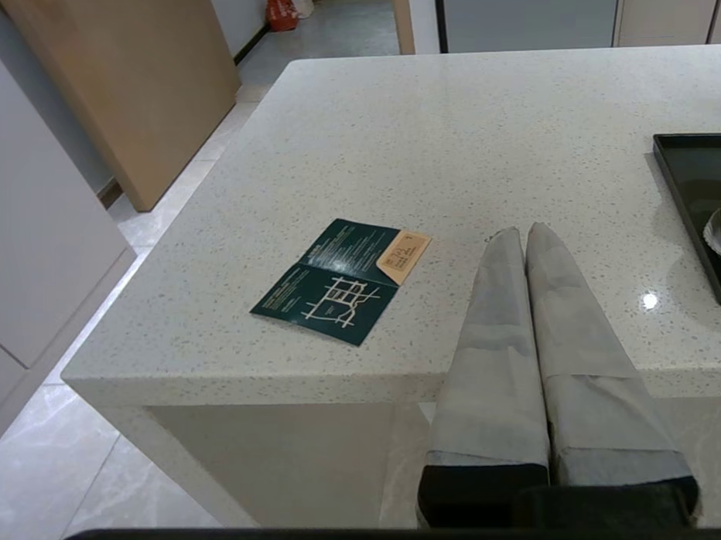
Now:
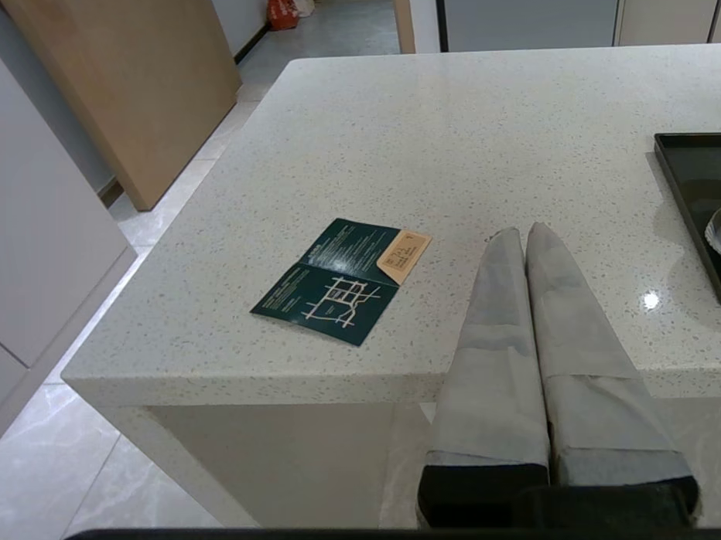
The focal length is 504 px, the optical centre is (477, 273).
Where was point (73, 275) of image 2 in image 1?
[72, 276]
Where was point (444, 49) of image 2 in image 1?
[443, 50]
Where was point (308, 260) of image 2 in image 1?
[307, 261]
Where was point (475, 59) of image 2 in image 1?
[474, 60]
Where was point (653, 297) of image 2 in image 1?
[652, 297]
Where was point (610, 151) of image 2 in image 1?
[609, 151]
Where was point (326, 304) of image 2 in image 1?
[326, 304]
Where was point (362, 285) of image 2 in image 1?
[362, 285]
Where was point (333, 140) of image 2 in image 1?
[332, 141]
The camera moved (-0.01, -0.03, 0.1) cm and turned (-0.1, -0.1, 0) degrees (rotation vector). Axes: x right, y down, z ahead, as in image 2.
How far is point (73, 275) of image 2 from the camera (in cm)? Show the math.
Match in image 1: (72, 276)
Lens distortion: small
Without the rotation = (72, 276) rotated by (0.1, 0.1, 0) degrees = (73, 275)
Disparity in x = 73 - 73 = 0 px, too small to triangulate
Depth by eye ~ 149.0 cm
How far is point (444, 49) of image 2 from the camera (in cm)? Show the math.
Match in image 1: (443, 50)
Lens distortion: small
Without the rotation = (443, 50) rotated by (0.1, 0.1, 0) degrees = (444, 49)
Disparity in x = 444 - 444 = 0 px, too small to triangulate
Depth by eye ~ 177.1 cm
